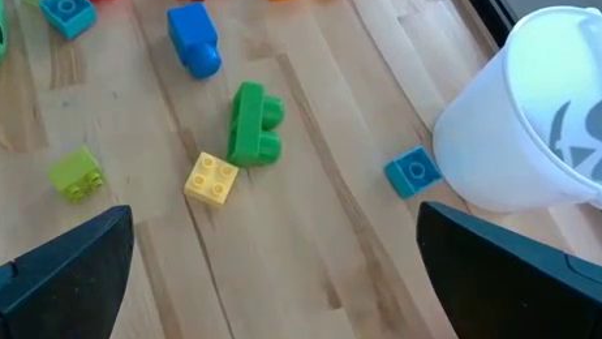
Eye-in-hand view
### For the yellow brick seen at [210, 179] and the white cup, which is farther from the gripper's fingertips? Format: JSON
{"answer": "white cup"}

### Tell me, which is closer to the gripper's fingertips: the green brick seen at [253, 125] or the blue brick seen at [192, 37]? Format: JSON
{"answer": "green brick"}

